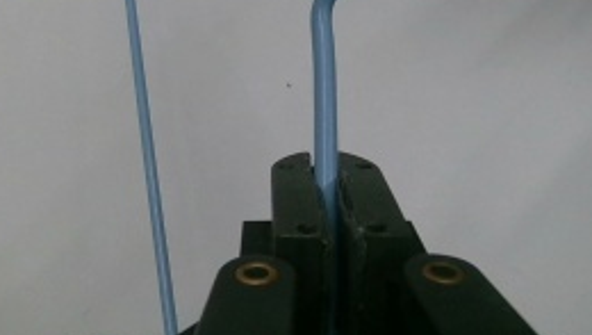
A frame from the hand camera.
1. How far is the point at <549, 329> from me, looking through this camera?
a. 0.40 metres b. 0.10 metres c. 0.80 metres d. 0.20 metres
d. 0.20 metres
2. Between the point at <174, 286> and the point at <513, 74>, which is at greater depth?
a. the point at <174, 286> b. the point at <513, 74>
b. the point at <513, 74>
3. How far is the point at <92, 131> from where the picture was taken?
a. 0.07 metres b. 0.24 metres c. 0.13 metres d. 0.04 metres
b. 0.24 metres
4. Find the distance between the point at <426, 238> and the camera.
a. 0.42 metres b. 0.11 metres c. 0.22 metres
c. 0.22 metres
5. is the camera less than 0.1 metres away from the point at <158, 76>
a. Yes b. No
b. No
